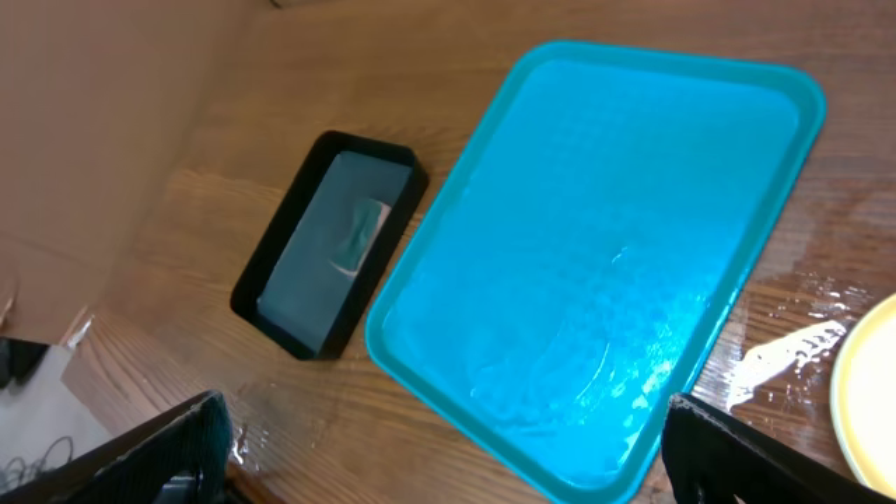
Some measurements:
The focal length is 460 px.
Forward distance along the tool axis, fingertips to the blue tray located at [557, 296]? A rough figure will do. 292 millimetres ahead.
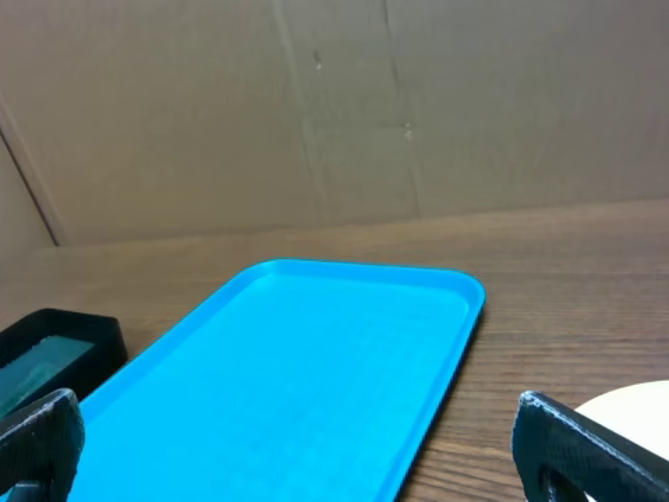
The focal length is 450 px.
Forward distance along the tool axis, fingertips to the blue tray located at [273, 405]? A rough figure will do. 208 millimetres ahead.
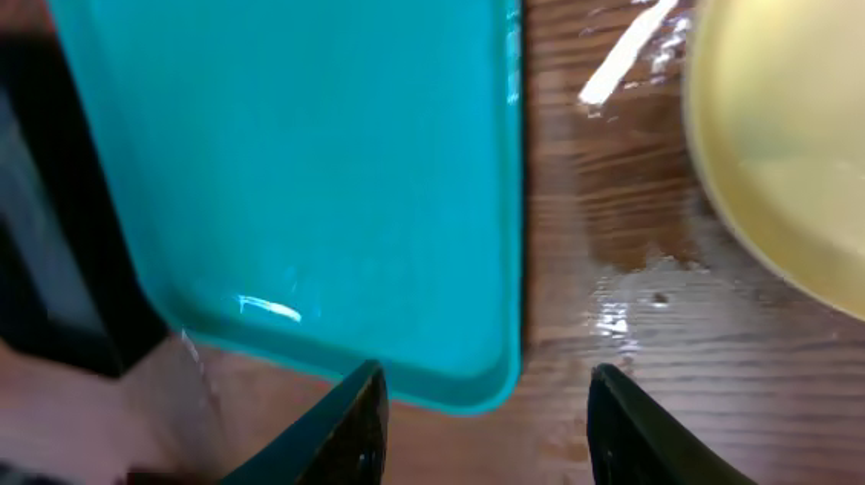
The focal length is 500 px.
Forward distance along the tool axis, fingertips to the blue tray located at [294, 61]? A rough figure will do. 196 millimetres ahead.
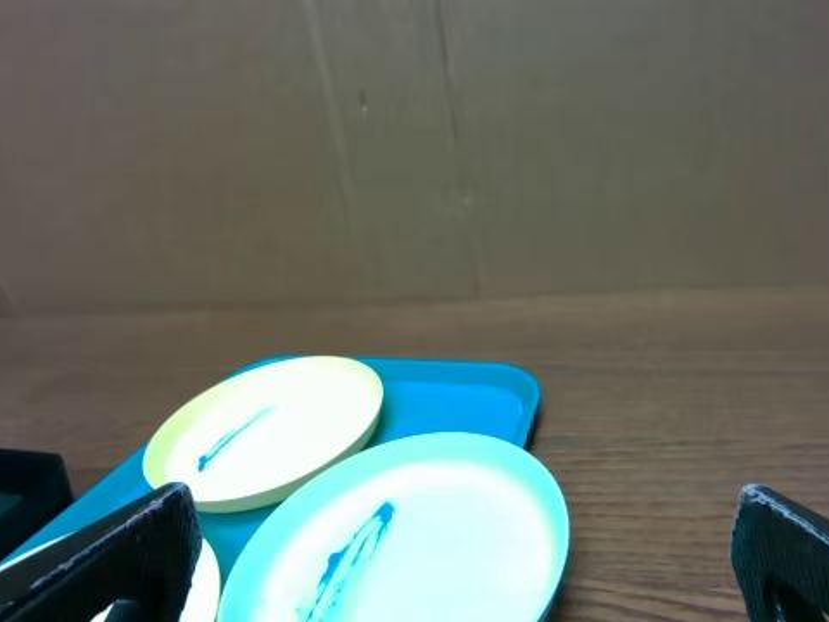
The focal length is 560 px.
Forward distance along the tool axis, fingertips to the plate located at [420, 536]? A rough figure will do. 171 millimetres ahead.
